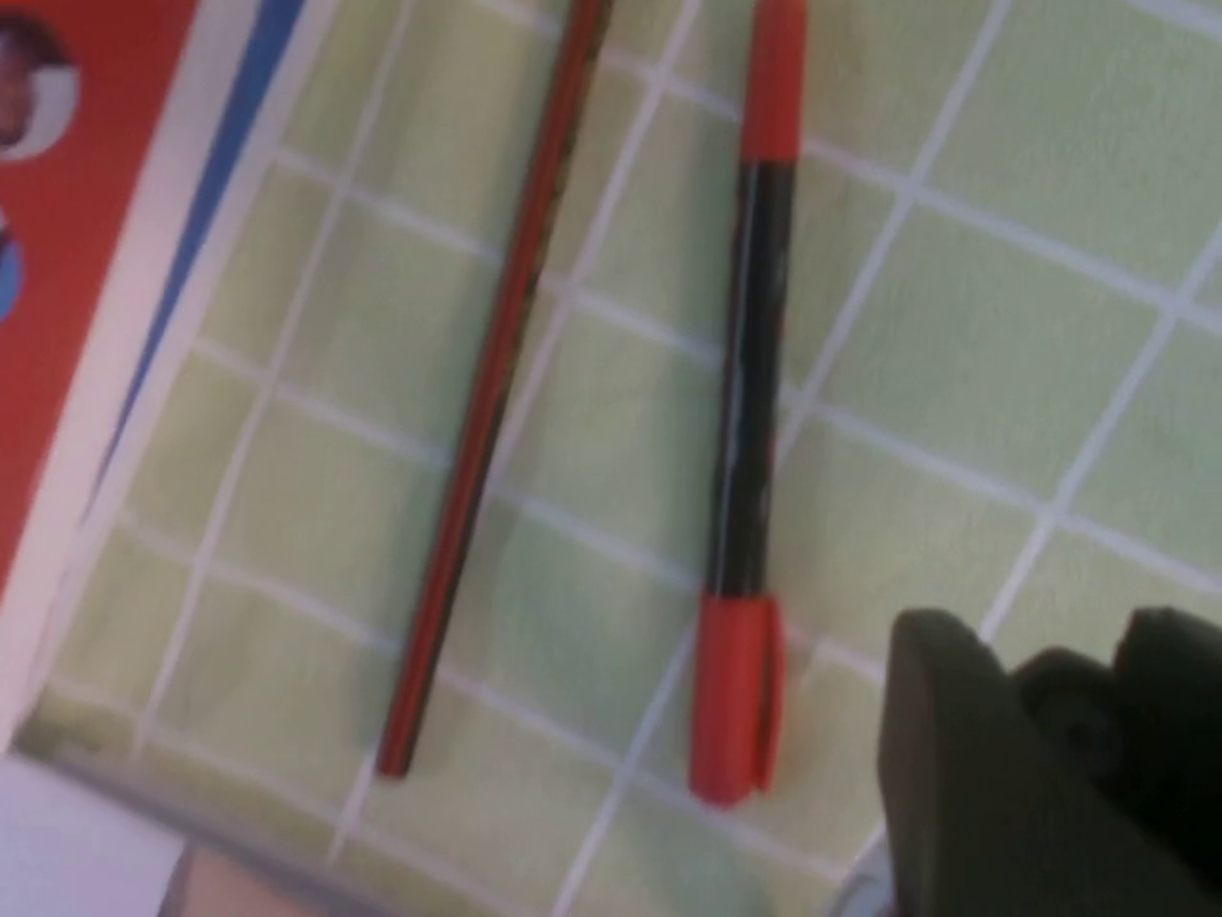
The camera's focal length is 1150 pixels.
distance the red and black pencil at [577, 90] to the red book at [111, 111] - 3.1 inches.
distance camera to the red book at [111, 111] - 7.7 inches.
